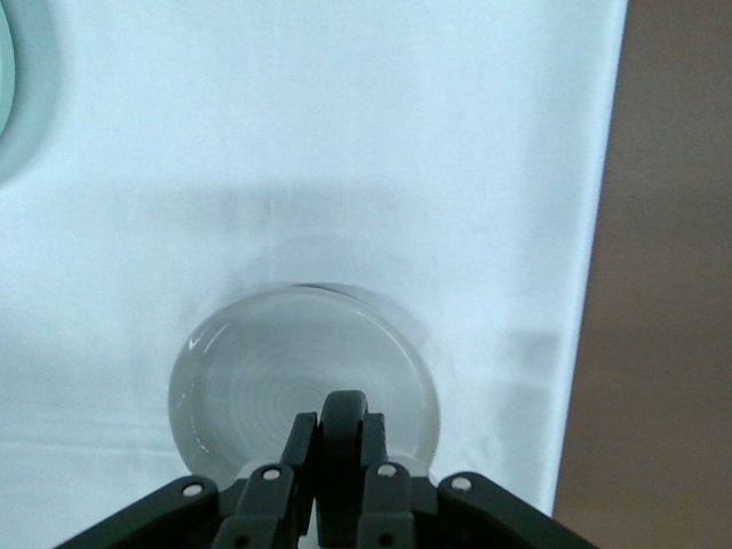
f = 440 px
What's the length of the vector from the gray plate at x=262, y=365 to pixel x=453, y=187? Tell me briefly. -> Roughly 7 inches in a straight line.
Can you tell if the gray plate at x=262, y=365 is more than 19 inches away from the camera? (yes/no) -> No.
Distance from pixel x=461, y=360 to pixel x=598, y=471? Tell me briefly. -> About 5 inches, straight-line.
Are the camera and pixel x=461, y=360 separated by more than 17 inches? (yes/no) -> No.
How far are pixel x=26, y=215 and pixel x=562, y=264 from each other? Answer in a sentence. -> It's about 14 inches.
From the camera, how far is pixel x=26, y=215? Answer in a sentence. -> I'd estimate 12 inches.
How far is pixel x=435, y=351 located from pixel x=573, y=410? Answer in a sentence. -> I get 4 inches.
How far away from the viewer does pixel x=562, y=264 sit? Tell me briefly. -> Maybe 11 inches.
